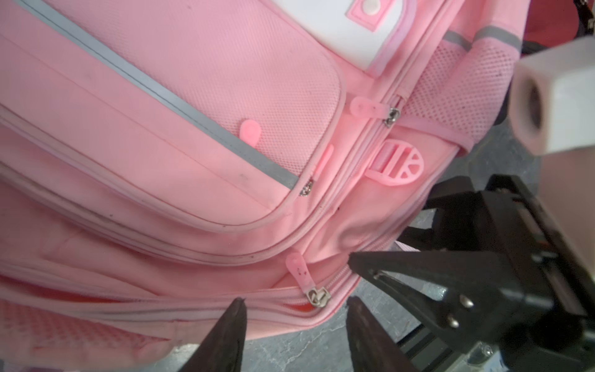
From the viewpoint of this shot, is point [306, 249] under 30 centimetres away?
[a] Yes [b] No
[a] Yes

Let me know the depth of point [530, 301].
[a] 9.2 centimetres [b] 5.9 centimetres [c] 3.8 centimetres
[a] 9.2 centimetres

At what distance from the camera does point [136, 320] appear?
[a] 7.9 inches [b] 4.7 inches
[b] 4.7 inches

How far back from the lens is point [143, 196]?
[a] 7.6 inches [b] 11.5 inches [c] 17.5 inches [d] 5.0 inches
[d] 5.0 inches

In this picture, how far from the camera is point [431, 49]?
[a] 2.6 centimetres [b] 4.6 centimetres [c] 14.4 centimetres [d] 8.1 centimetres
[c] 14.4 centimetres

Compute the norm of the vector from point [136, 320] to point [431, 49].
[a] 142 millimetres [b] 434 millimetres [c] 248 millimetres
[c] 248 millimetres

